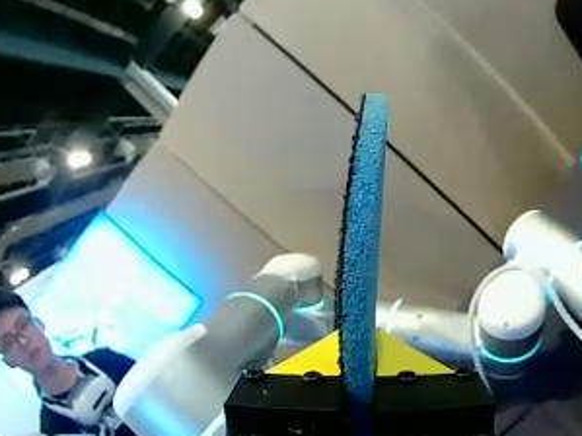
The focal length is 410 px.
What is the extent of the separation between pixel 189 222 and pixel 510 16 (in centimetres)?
187.2

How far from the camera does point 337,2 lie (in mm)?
1573

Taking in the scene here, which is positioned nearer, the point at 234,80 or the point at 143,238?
the point at 234,80

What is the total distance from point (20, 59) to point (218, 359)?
5.460 metres

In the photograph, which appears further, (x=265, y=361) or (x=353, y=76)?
(x=353, y=76)

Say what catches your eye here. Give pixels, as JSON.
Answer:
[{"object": "insole", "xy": [364, 209]}]

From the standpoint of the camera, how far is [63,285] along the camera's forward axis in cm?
172.2

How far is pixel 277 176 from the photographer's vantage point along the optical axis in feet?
6.163

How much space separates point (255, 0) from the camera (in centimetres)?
153.3

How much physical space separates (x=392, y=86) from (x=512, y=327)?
4.467 ft

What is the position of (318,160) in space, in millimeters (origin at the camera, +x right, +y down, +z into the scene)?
(118, -250, 1776)

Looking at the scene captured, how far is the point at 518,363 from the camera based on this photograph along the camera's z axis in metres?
0.504

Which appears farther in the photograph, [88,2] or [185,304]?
[88,2]

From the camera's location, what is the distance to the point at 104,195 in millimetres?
6159

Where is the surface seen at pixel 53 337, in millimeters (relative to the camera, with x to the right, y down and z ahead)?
(-1157, 585, 1676)

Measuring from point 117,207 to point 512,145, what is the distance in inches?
79.04

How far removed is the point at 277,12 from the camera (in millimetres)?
1547

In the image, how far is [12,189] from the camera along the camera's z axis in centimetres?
554.8
